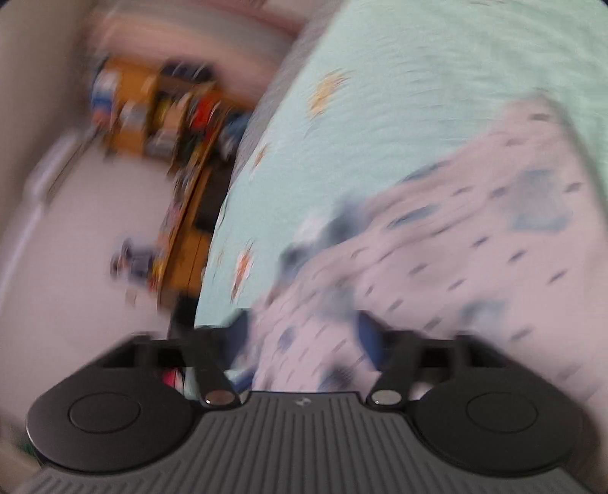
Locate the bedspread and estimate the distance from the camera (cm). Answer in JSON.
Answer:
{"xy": [380, 76], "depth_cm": 25.3}

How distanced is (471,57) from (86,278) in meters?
2.488

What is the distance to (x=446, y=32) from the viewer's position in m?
0.162

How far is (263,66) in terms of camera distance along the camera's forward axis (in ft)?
6.510

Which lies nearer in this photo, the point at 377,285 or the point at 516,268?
the point at 516,268

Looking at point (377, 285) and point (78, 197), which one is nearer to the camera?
point (377, 285)

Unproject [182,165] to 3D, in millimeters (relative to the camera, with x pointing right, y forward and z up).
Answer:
(-1225, 2557, 816)

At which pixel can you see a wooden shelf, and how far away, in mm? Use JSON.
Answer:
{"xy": [152, 110], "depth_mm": 2070}

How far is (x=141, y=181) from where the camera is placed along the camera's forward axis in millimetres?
2401

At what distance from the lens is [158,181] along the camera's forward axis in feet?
8.202

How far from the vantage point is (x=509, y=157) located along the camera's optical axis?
0.104 meters

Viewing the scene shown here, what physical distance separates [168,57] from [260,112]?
138.8cm

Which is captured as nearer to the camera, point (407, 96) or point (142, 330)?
point (407, 96)

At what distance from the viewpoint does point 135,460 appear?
32 millimetres

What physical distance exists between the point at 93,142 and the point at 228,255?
2.818 m

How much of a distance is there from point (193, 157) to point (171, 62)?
944 millimetres

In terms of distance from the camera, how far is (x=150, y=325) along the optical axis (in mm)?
1879

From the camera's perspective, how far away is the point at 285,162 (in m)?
0.497

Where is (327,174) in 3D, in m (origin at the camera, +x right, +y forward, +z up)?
(0.024, 0.304, 0.080)
